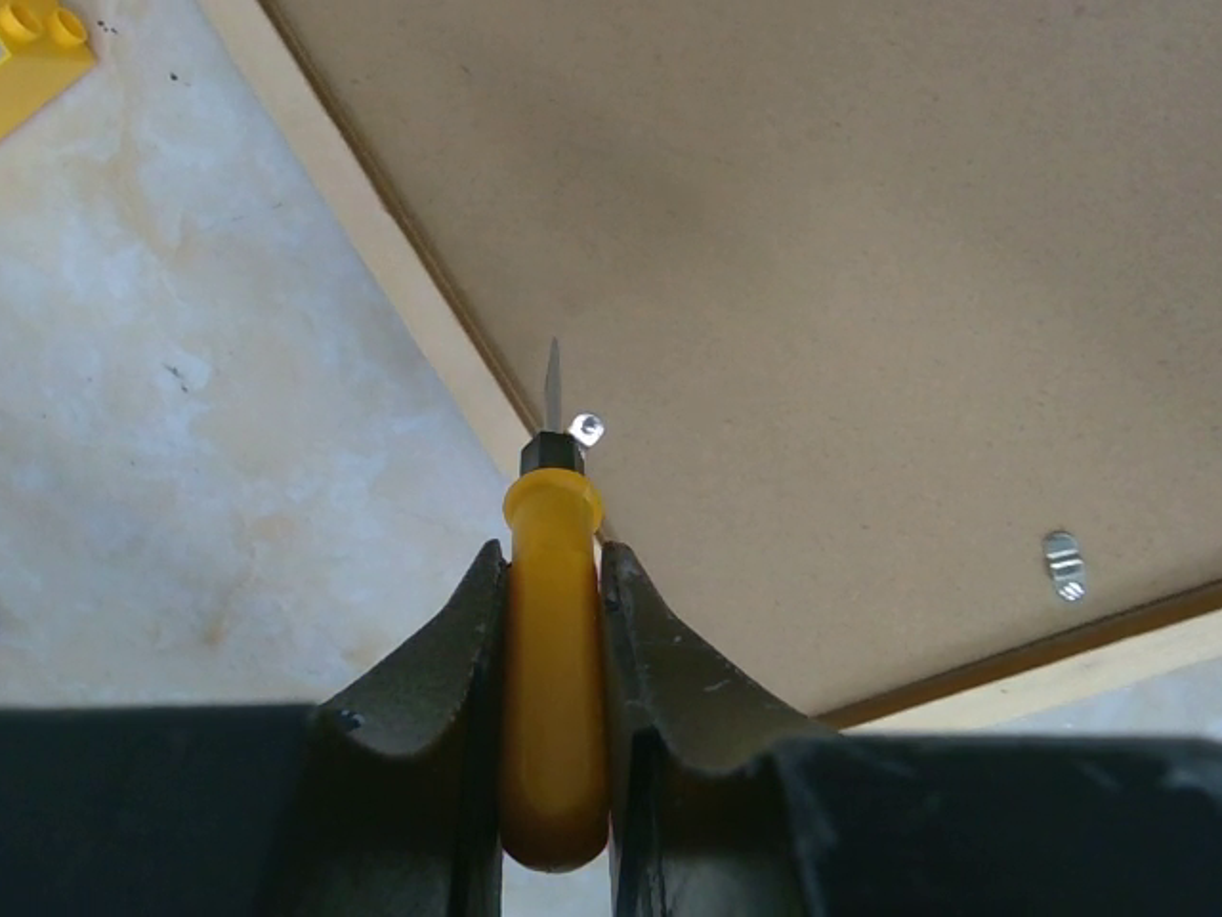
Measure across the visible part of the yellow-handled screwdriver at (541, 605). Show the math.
Real size ≈ 1.3 cm
Edge pixels: (508, 605), (596, 605)
Apparent size = 596 − 508 = 88 px
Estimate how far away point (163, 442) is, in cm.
27.9
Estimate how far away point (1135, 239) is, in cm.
19.3
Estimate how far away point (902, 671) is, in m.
0.252
